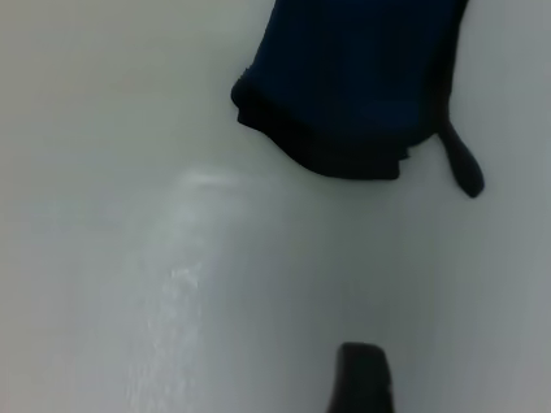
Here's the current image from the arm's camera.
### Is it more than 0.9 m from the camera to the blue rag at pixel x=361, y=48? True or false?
false

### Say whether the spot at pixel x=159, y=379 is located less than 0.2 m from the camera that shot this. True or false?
false

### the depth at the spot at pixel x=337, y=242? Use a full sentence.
Relative to the camera, the spot at pixel x=337, y=242 sits at a depth of 0.400 m.

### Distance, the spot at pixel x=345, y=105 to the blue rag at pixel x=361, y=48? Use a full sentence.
The actual distance between the spot at pixel x=345, y=105 and the blue rag at pixel x=361, y=48 is close to 0.031 m.

